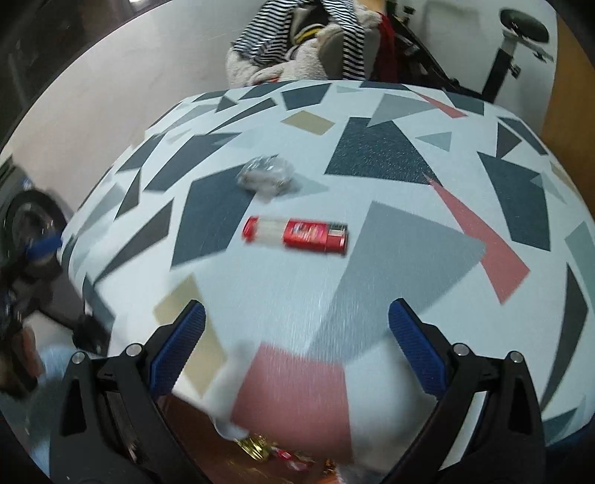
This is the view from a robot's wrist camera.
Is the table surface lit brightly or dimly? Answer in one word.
Brightly
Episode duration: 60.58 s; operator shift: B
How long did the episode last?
The episode lasted 60.58 s.
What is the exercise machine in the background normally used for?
It is normally used for working out by pedalling indoors.
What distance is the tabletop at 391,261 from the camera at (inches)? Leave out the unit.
6.1
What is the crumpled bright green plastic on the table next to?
The crumpled plastic is clear, not green; it's near a red and clear tube-shaped object.
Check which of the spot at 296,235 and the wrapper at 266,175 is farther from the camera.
wrapper
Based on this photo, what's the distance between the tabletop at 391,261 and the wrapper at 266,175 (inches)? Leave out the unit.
5.2
